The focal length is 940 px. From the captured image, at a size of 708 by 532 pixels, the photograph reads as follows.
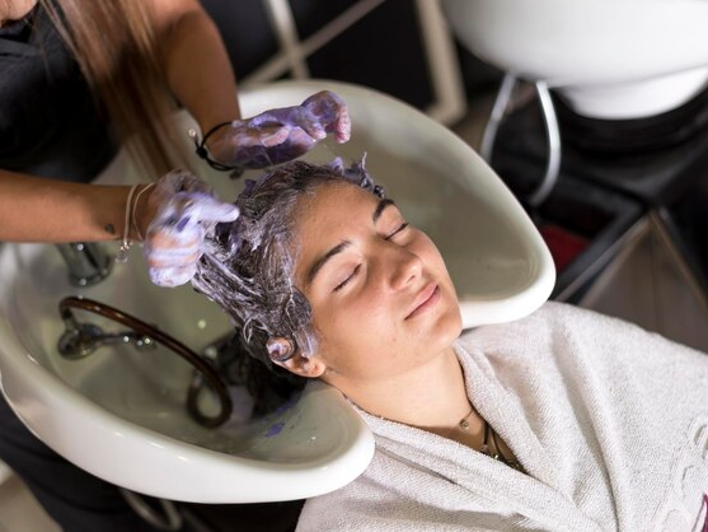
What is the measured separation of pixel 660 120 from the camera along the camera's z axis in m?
1.79

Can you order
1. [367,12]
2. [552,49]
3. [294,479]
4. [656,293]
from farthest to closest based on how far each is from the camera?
1. [367,12]
2. [656,293]
3. [552,49]
4. [294,479]

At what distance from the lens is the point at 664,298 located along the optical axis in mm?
1759

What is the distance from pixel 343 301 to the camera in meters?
1.01

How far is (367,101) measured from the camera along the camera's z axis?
50.0 inches

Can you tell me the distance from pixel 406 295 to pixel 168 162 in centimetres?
45

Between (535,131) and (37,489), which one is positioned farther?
(535,131)

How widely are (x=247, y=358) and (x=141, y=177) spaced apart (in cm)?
30

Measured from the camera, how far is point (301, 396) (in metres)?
1.15

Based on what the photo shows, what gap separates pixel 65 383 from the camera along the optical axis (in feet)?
3.47

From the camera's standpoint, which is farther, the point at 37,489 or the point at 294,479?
the point at 37,489

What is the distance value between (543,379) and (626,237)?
58 centimetres

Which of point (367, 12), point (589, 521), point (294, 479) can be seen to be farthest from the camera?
point (367, 12)

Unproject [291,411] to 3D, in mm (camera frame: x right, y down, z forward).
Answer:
(-77, 180, 1156)

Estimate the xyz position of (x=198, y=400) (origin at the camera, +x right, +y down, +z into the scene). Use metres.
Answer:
(-0.22, 0.19, 1.30)

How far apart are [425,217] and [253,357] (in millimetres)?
303

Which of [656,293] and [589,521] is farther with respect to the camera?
[656,293]

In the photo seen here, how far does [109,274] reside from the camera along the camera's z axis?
1.29 m

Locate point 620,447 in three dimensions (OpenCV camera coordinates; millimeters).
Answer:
(343, 233, 1208)

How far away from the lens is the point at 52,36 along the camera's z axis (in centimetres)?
125

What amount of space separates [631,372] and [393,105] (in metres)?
0.49

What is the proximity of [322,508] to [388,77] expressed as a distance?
134 cm

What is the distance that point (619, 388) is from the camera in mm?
1274
